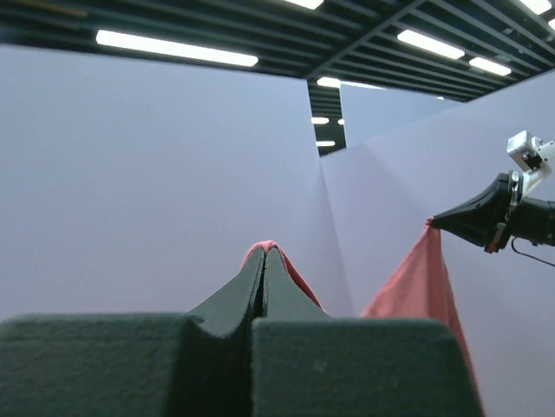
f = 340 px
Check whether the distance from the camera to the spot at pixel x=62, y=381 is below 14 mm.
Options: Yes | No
No
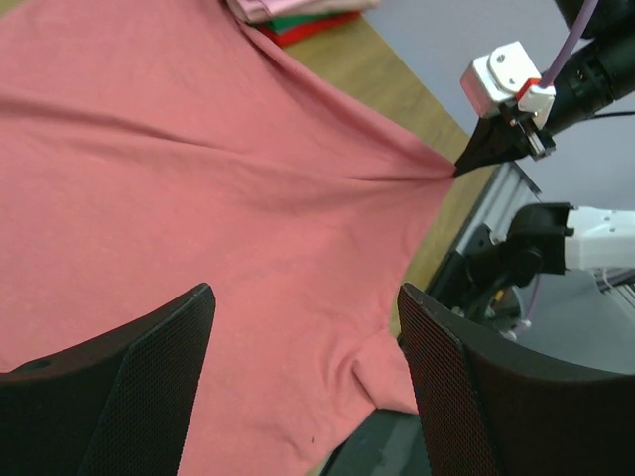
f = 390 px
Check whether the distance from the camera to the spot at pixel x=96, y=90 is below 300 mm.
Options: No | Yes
No
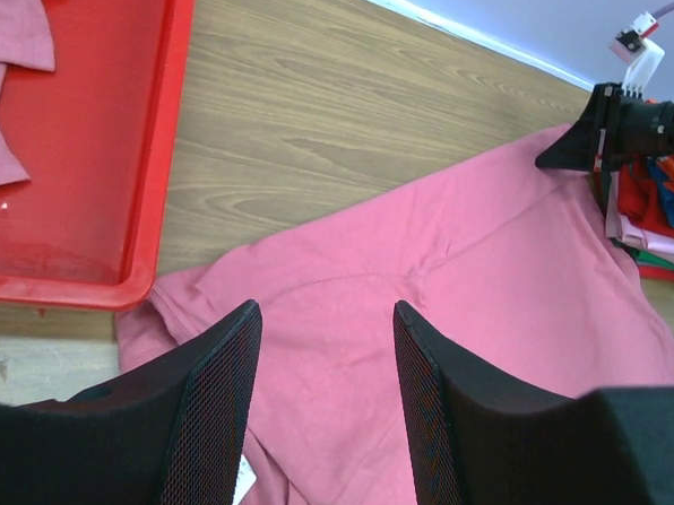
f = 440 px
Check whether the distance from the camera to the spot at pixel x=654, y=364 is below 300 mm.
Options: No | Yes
No
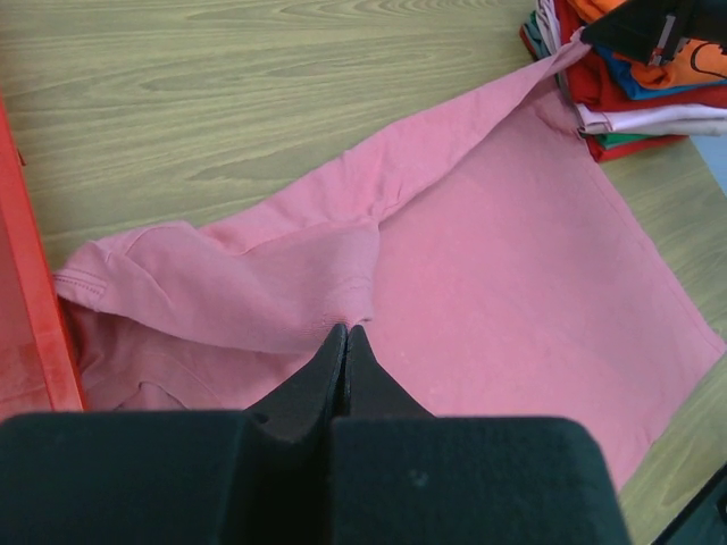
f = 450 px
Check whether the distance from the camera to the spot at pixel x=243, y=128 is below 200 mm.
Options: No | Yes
No
